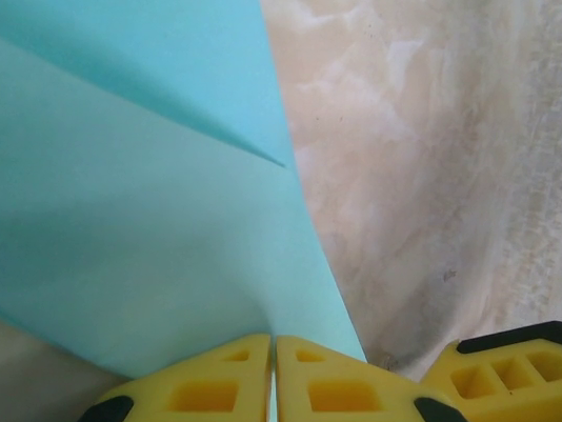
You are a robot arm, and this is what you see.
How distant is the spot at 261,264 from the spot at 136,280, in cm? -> 2.8 cm.
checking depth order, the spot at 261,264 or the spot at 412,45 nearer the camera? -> The spot at 261,264.
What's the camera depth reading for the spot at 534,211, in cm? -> 28.9 cm.
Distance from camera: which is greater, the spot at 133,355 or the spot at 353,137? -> The spot at 353,137.
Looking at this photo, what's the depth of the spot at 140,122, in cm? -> 6.0 cm.
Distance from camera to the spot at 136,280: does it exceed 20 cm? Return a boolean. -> False
